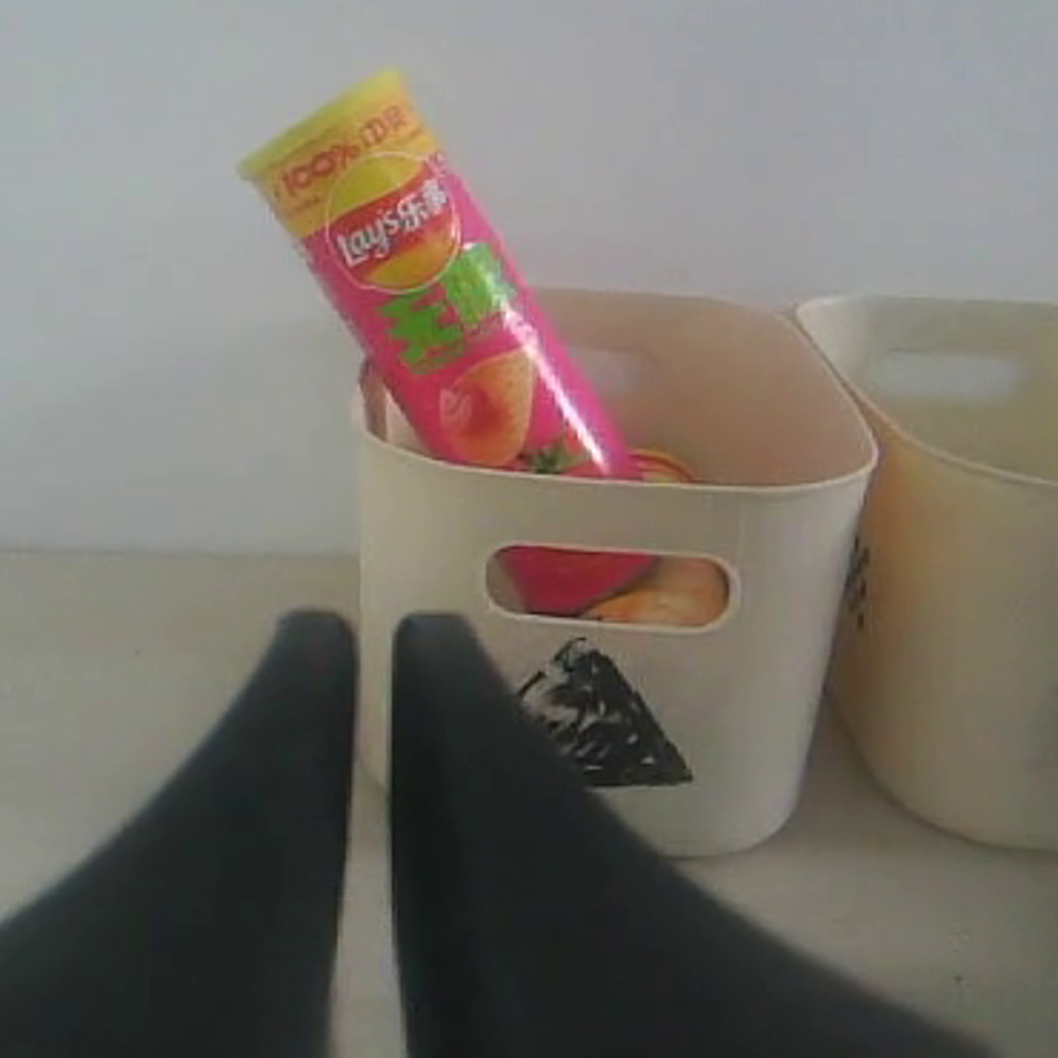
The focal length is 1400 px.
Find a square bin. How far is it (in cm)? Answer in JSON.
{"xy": [681, 722], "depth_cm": 45.8}
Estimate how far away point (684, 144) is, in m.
0.637
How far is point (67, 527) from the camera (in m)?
0.697
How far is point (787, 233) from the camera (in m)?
0.651
